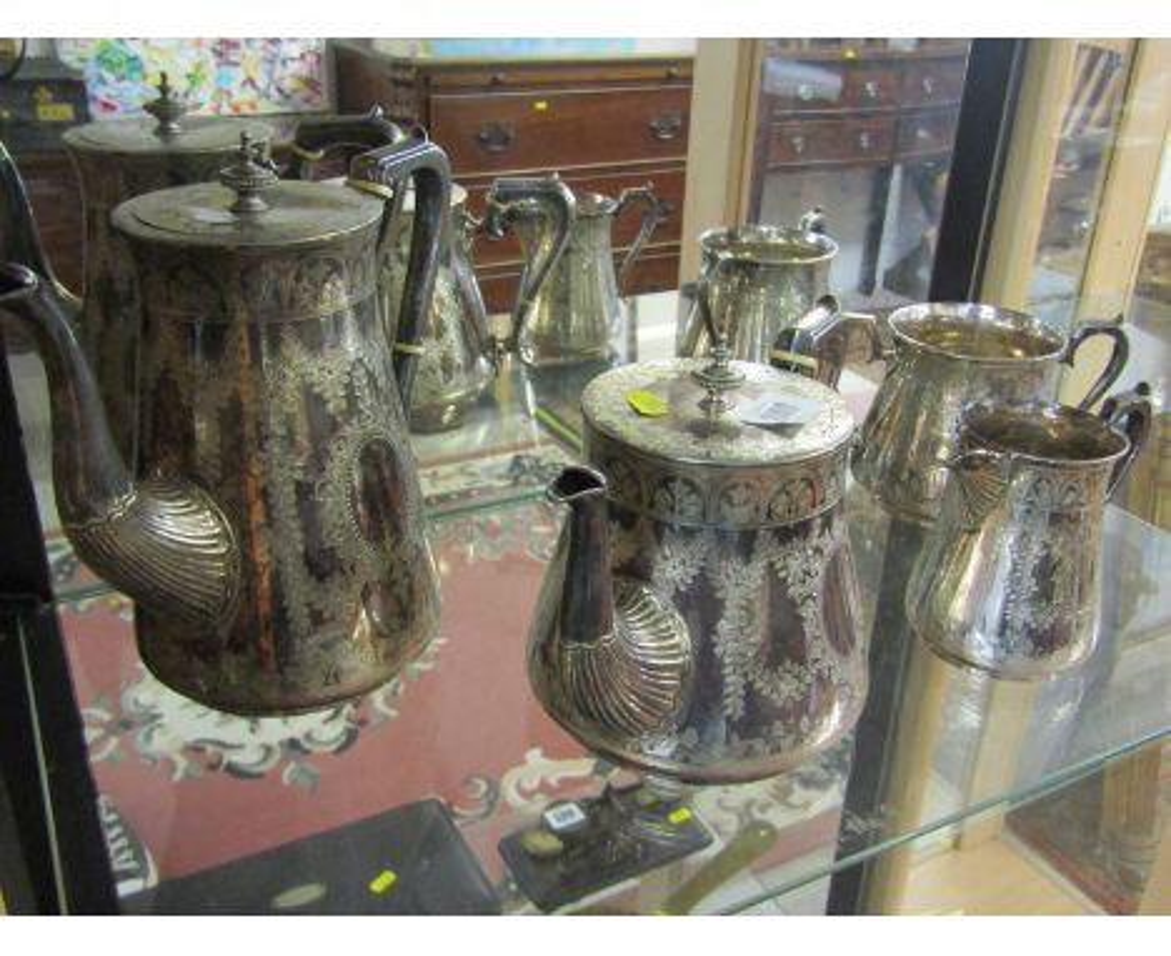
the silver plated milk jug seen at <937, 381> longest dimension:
175 millimeters
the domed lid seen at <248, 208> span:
103 millimeters
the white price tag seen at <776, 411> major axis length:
33 millimeters
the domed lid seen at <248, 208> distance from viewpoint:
656 millimeters
